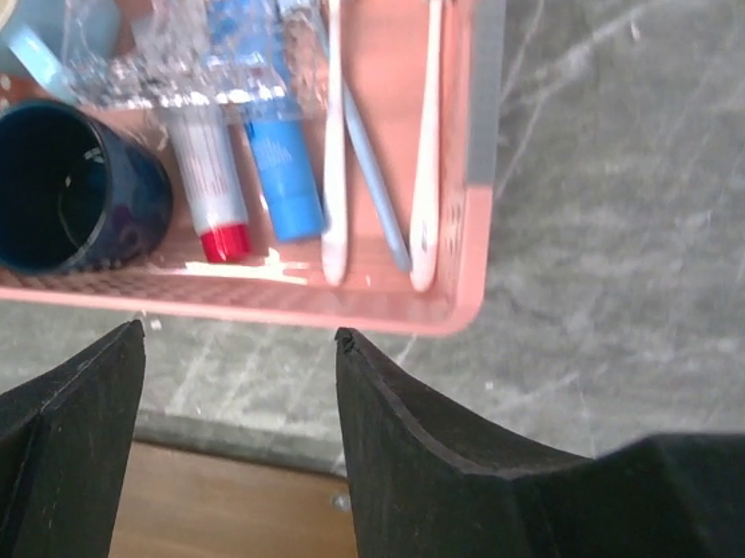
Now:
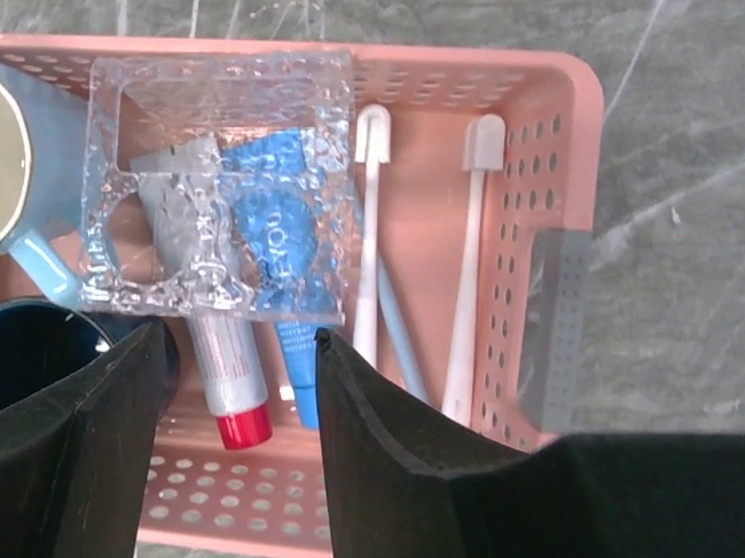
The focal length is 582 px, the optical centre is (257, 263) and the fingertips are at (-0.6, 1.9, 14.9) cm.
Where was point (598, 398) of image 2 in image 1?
[566, 216]
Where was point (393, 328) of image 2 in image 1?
[359, 150]
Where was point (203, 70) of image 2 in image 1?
out of view
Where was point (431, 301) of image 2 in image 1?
[395, 126]
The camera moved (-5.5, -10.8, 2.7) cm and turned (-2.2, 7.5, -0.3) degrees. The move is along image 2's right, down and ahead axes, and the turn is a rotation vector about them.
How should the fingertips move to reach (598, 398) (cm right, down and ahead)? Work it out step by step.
In image 1: (566, 216)
Lens distortion: small
Corrected for the turn = (566, 216) rotated by (2.2, -7.5, 0.3) degrees = (475, 198)
Shift in y = 198 - 398 = -200 px
Pixels from centre = 198 - 263 = -65 px
Depth = (focal length * move down - pixels from centre * move ahead) / shift = (582 * (-10.8) - (-65) * 2.7) / (-200) = (-6285.6 - (-175.5)) / (-200) = -6110.1 / (-200) = 30.6 cm
Right of the camera ≈ 18.1 cm
Down from the camera ≈ 7.1 cm
Offset = (right, down, depth) - fingertips = (18.1, 7.1, 30.6) - (-0.6, 1.9, 14.9) = (18.7, 5.2, 15.7) cm
Between the fingers? no
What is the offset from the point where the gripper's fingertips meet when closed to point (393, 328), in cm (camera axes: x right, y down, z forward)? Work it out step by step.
In image 1: (359, 150)
Lens distortion: small
Corrected for the turn = (359, 150) rotated by (2.2, -7.5, 0.3) degrees = (283, 129)
Shift in y = 129 - 328 = -199 px
Pixels from centre = 129 - 263 = -134 px
Depth = (focal length * move down - pixels from centre * move ahead) / shift = (582 * (-10.8) - (-134) * 2.7) / (-199) = (-6285.6 - (-361.8)) / (-199) = -5923.8 / (-199) = 29.8 cm
Right of the camera = (x - centre x) * depth / focal length = (393 - 257) * 29.8 / 582 = 7.0 cm
Down from the camera = (y - centre y) * depth / focal length = (328 - 263) * 29.8 / 582 = 3.3 cm
Offset = (right, down, depth) - fingertips = (7.0, 3.3, 29.8) - (-0.6, 1.9, 14.9) = (7.6, 1.4, 14.9) cm
Between the fingers? no
